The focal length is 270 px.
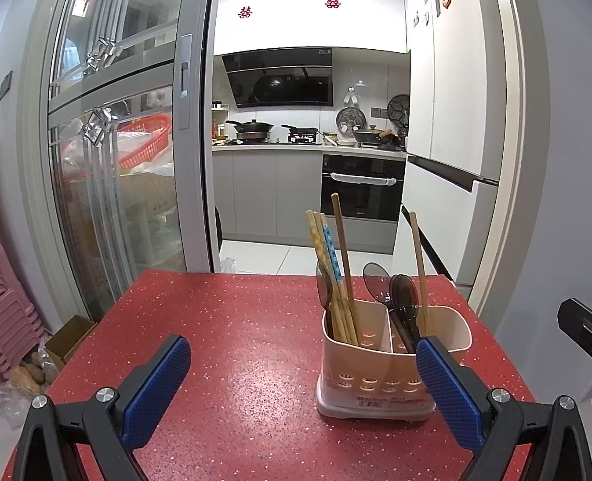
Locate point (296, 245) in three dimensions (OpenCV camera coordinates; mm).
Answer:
(0, 43, 2125)

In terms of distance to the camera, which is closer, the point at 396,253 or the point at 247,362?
the point at 247,362

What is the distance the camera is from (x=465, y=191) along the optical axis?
0.587m

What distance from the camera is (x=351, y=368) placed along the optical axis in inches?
9.28

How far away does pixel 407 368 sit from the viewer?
22.1cm

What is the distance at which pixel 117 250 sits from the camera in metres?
0.685

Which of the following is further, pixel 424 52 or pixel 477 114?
pixel 424 52

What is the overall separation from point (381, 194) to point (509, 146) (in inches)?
59.52

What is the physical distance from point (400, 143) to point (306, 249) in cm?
110.0

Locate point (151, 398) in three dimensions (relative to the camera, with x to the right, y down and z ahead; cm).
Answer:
(-4.8, 5.0, 6.8)

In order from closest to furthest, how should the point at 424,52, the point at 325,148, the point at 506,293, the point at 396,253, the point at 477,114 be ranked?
the point at 506,293
the point at 477,114
the point at 424,52
the point at 396,253
the point at 325,148

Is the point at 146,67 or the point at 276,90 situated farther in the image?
the point at 276,90

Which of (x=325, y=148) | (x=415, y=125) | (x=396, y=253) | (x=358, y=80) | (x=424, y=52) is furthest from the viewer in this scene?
(x=358, y=80)

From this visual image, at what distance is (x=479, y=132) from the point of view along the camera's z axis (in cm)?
48.9

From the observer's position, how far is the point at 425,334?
27.8 centimetres

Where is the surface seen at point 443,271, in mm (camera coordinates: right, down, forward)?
(429, 85, 704)

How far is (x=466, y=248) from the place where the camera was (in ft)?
1.868

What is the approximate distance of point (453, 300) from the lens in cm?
49.9

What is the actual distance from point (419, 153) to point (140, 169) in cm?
107.0

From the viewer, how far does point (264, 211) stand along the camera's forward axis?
2073mm

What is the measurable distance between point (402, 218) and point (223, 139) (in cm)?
174.1

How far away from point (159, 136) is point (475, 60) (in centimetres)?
82.9

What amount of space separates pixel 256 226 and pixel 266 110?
1.063m
